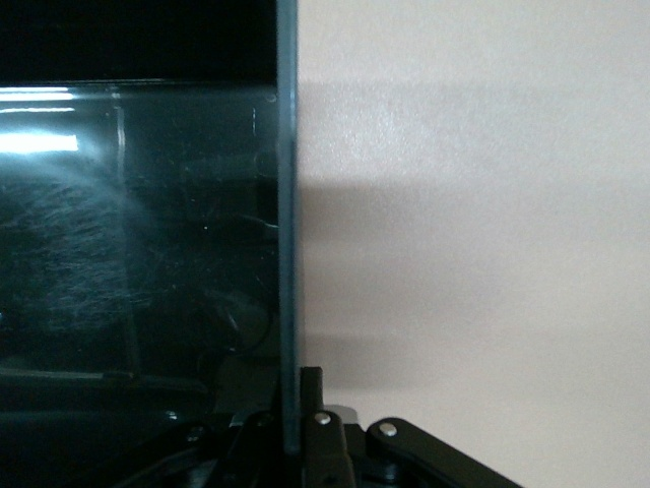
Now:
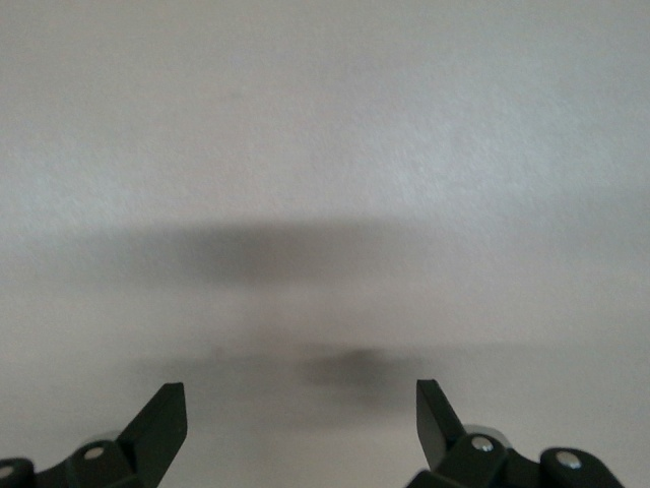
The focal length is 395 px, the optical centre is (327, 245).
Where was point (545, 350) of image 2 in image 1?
out of view
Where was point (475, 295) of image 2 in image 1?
out of view
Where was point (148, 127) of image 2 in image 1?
out of view
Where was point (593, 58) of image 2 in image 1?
out of view
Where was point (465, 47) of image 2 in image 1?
out of view
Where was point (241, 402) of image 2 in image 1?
out of view
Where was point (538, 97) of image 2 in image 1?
out of view
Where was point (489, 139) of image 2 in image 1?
out of view
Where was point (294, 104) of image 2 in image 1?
out of view
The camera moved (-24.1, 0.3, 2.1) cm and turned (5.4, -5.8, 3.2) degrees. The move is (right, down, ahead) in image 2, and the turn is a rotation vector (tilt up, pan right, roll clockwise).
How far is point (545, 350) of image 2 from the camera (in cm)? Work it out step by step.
Same point in image 1: out of view, so can't triangulate
Depth ~ 18.0 cm
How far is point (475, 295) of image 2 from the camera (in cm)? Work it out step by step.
Same point in image 1: out of view, so can't triangulate
Depth ~ 18.1 cm
